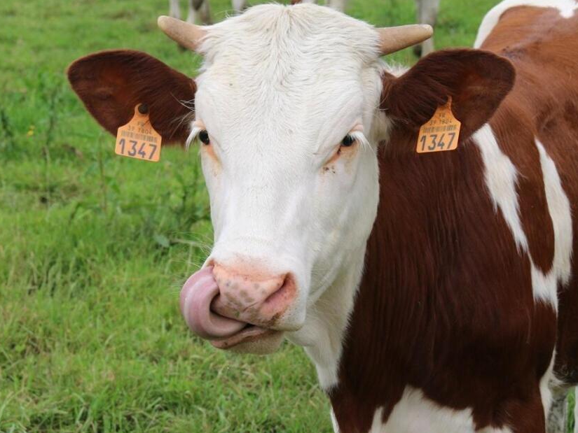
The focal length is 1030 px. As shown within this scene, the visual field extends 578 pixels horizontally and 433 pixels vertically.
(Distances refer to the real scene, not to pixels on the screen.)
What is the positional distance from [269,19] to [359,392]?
3.27 feet

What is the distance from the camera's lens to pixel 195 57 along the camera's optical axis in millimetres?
2863

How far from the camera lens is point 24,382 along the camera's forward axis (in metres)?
4.09

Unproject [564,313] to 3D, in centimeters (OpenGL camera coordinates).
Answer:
(81, -29, -306)

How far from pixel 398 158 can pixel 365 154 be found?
29 cm

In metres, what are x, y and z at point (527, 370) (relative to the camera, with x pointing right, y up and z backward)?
(0.62, -0.40, -2.70)

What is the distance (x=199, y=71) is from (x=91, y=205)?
2.69 m

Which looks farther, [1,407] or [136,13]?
[136,13]

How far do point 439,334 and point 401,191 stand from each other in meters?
0.39

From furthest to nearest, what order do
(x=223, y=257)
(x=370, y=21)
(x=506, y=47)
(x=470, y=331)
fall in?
(x=370, y=21) → (x=506, y=47) → (x=470, y=331) → (x=223, y=257)

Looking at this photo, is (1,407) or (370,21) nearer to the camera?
(1,407)

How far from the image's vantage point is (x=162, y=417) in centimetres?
395

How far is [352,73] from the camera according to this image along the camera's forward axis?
2.43 meters

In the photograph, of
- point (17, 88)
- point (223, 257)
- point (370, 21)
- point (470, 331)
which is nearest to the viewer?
point (223, 257)

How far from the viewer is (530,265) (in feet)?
9.05

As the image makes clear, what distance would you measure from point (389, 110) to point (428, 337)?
0.60m

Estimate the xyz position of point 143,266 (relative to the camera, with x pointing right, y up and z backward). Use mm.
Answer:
(-691, -237, -4899)

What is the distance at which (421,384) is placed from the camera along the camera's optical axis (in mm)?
2674

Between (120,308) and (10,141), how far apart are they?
2.12m

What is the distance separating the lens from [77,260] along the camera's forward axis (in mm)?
4923

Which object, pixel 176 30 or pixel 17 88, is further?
pixel 17 88

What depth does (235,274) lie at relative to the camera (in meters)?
2.03

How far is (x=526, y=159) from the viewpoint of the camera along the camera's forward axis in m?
2.90
